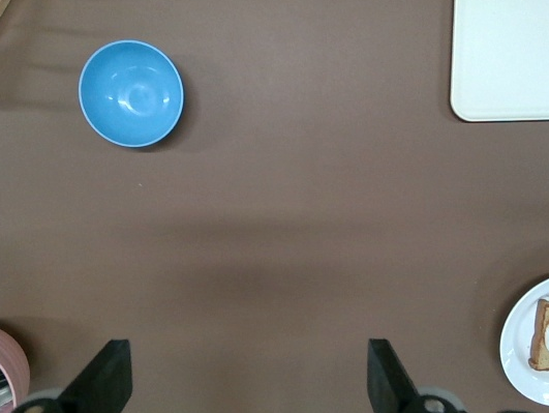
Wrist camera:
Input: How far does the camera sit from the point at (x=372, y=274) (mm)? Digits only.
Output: 615
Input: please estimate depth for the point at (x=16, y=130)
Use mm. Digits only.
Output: 567
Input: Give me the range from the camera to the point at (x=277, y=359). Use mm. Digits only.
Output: 637
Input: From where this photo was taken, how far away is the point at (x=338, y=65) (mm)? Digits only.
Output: 557
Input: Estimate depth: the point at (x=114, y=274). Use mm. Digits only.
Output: 608
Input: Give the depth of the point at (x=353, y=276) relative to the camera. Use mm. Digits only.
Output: 615
